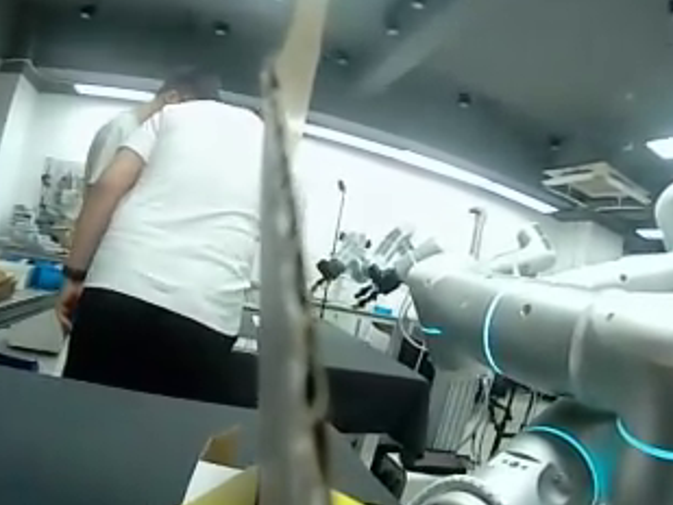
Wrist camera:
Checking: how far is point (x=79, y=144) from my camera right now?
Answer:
428 cm
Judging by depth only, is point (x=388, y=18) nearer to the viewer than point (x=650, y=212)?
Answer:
yes
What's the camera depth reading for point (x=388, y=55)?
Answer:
378 cm
